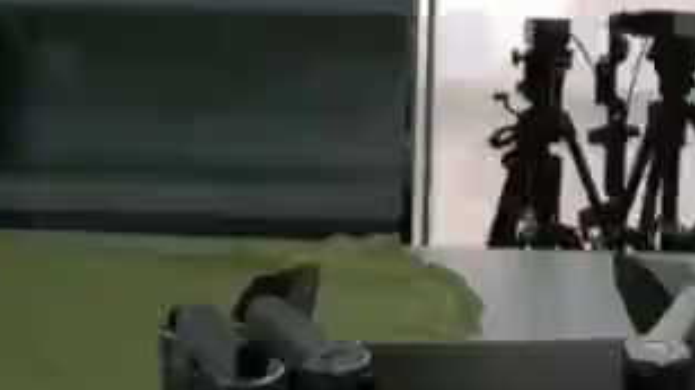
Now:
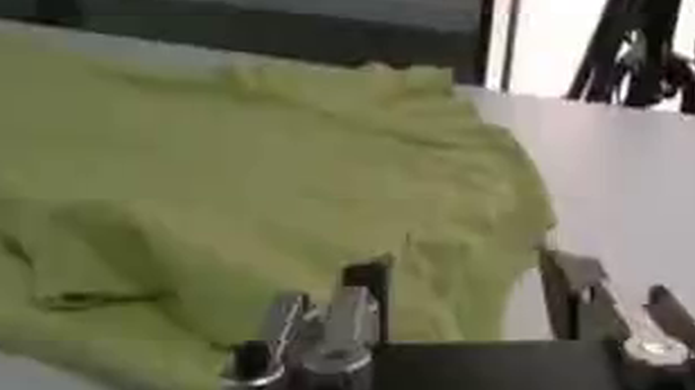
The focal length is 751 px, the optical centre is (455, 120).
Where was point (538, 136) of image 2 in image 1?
[467, 270]
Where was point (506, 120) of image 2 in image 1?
[446, 264]
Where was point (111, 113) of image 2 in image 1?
[164, 281]
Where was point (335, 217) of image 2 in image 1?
[346, 322]
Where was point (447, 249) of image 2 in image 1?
[424, 329]
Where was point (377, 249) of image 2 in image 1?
[379, 334]
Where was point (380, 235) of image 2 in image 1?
[378, 328]
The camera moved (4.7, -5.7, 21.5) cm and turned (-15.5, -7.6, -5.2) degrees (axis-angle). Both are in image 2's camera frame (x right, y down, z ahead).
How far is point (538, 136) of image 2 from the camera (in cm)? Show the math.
Same point in image 1: (467, 270)
Lens distortion: small
With the camera's turn undone = (467, 270) rotated by (15.5, 7.6, 5.2) degrees = (562, 70)
Shift in y = 70 - 136 = -66 px
Pixels from centre = 70 - 120 = -50 px
Depth = (focal length * move down - pixels from centre * move ahead) / shift = (751 * (-5.7) - (-50) * 21.5) / (-66) = (-4280.7 - (-1075)) / (-66) = -3205.7 / (-66) = 48.6 cm
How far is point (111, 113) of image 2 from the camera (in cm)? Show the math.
Same point in image 1: (164, 281)
Lens distortion: small
With the camera's turn undone = (164, 281) rotated by (15.5, 7.6, 5.2) degrees = (274, 52)
Shift in x = 274 - 111 = 163 px
Pixels from centre = 274 - 455 = -181 px
Depth = (focal length * move right - pixels from centre * move ahead) / shift = (751 * 4.7 - (-181) * 21.5) / 163 = (3529.7 - (-3891.5)) / 163 = 7421.2 / 163 = 45.5 cm
